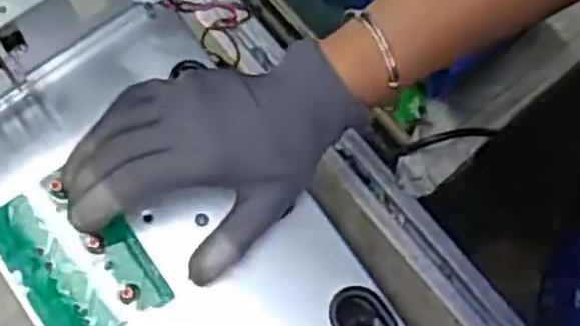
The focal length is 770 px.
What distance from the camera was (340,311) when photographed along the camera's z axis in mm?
456

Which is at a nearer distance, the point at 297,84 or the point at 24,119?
the point at 297,84

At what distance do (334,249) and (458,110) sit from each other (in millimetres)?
226

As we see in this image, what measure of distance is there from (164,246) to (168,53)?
0.14 m

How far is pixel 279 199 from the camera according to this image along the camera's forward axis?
16.96 inches

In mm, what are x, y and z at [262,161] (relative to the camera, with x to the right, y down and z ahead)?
(-15, -1, 420)

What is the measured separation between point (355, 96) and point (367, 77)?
1.2 cm

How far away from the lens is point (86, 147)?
1.424 ft

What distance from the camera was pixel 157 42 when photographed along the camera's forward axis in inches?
20.00

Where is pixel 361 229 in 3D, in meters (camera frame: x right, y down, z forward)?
(0.058, 0.055, 0.644)

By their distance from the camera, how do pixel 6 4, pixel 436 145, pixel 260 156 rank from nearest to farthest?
pixel 6 4, pixel 260 156, pixel 436 145

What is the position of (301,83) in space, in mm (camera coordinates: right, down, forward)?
(6, -45, 441)

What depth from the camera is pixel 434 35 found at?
1.422ft

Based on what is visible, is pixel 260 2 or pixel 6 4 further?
pixel 260 2

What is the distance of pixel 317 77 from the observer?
44.2cm

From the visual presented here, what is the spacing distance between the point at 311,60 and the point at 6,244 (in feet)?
0.68

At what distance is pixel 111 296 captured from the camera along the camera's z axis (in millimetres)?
443

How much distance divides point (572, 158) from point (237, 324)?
0.59 metres

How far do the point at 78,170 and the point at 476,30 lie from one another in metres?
0.23

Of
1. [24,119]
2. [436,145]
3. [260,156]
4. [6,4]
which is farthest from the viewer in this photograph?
[436,145]

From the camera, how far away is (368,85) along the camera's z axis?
439mm

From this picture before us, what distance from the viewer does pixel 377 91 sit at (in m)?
0.44

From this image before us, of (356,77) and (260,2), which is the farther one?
(260,2)
